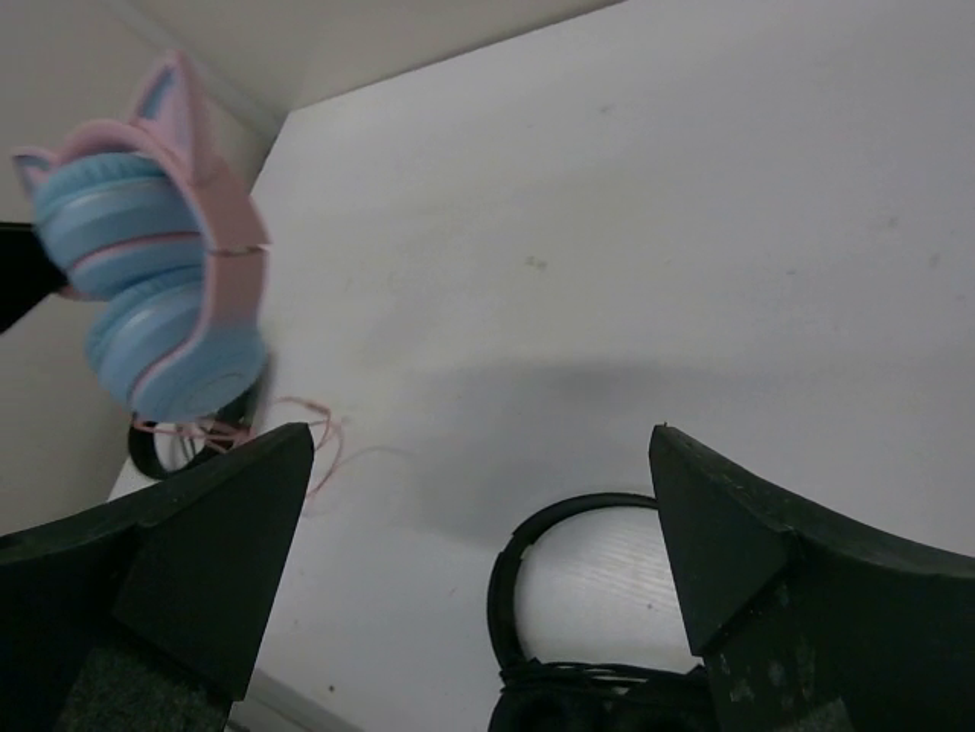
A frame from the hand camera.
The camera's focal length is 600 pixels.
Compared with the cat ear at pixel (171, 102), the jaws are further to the right in the image.
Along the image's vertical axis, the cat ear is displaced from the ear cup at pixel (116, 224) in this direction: up.
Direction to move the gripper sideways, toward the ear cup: left.
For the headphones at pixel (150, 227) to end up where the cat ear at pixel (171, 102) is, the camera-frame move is 3 cm to the right, 4 cm up and 3 cm back.
